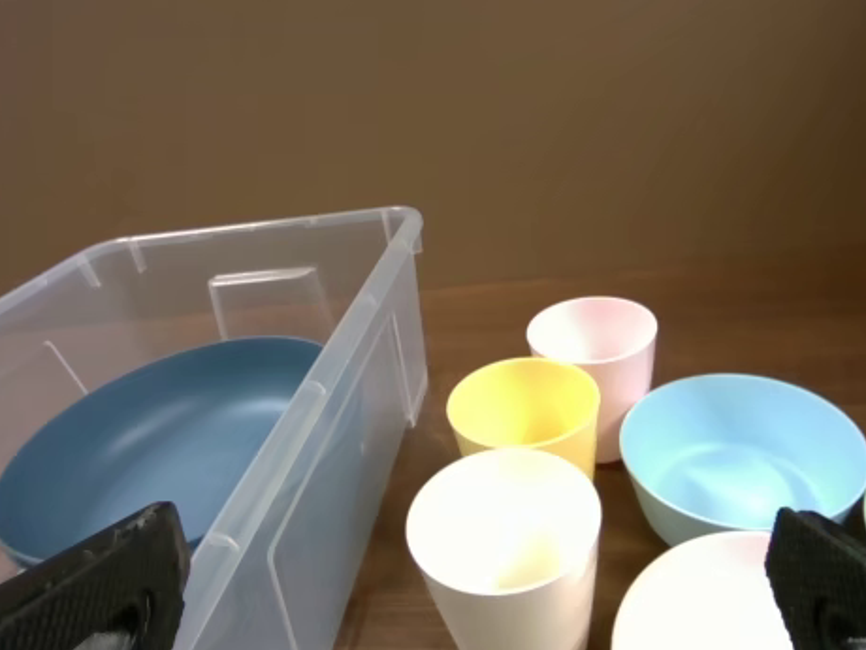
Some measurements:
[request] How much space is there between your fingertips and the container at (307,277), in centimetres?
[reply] Around 39.6 cm
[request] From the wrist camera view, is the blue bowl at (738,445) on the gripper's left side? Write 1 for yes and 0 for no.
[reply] 0
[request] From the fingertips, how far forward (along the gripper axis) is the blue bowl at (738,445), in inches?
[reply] Around 8.9 in
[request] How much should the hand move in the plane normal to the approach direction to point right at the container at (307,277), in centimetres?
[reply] Left 14.3 cm, down 9.8 cm
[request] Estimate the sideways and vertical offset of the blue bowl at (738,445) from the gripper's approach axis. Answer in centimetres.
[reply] Right 14.5 cm, down 15.3 cm
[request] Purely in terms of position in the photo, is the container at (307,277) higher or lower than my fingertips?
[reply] Higher
